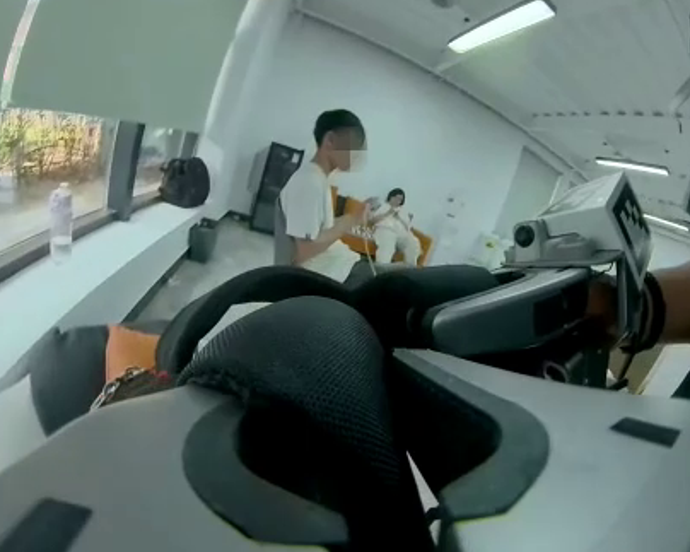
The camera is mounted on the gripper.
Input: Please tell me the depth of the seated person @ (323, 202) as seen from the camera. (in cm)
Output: 102 cm
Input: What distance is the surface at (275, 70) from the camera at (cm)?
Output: 274 cm
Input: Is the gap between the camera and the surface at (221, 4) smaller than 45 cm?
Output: no
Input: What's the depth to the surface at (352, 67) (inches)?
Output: 114 in
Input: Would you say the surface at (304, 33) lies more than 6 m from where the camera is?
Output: no
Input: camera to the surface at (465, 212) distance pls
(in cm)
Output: 418 cm
